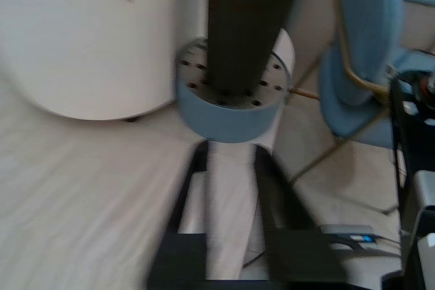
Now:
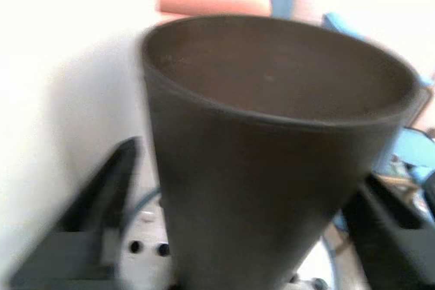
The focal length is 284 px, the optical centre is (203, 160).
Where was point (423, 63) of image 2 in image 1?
out of view
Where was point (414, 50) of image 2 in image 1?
out of view
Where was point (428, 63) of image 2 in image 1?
out of view
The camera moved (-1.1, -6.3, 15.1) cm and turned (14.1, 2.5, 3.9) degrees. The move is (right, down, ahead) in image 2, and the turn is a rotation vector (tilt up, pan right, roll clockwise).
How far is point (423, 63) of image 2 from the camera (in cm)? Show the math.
In image 1: out of view, so can't triangulate
Estimated depth ≈ 110.6 cm
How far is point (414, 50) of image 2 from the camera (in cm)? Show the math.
In image 1: out of view, so can't triangulate
Estimated depth ≈ 108.6 cm
